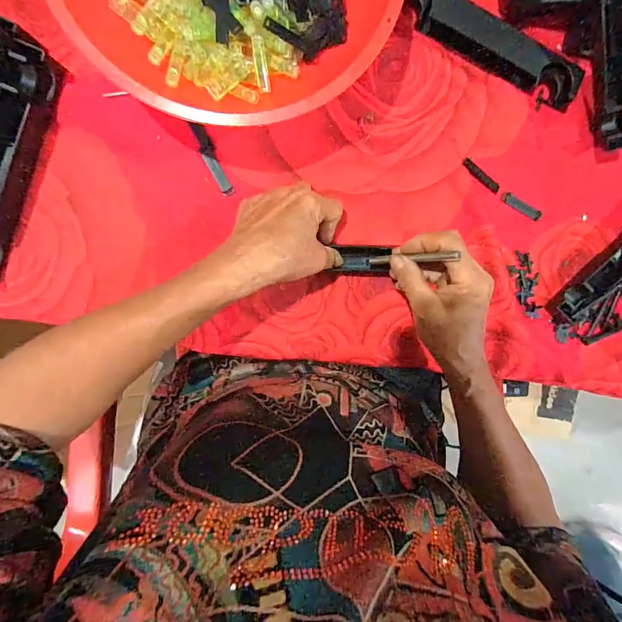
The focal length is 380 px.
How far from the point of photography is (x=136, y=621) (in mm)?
156

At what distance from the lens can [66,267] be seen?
1.180ft

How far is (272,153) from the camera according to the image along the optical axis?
1.119 feet

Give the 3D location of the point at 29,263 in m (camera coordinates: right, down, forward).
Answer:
(-0.245, -0.044, 0.357)

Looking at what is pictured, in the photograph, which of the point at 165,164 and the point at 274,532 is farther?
the point at 165,164

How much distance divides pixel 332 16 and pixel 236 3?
0.251 feet

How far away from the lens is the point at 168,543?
0.177m

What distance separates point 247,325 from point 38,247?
0.630 ft

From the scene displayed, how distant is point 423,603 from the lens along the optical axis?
0.600 ft

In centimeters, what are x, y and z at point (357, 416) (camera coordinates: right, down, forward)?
(4.1, 8.7, 31.9)

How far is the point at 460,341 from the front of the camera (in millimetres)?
292

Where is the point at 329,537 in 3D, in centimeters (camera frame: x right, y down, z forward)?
(1.1, 11.6, 20.0)

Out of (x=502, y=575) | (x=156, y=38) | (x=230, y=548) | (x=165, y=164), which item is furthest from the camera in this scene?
(x=165, y=164)

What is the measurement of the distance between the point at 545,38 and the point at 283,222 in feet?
0.997

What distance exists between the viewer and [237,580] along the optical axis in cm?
17.5

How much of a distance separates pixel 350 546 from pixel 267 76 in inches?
13.52

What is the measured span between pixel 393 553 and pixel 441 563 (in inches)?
1.45

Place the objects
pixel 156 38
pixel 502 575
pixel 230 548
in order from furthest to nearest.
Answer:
pixel 156 38
pixel 502 575
pixel 230 548

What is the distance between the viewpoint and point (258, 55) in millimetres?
310

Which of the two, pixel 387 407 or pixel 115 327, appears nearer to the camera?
pixel 115 327

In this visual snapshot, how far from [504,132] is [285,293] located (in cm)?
26.5

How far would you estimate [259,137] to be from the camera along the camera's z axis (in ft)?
1.110
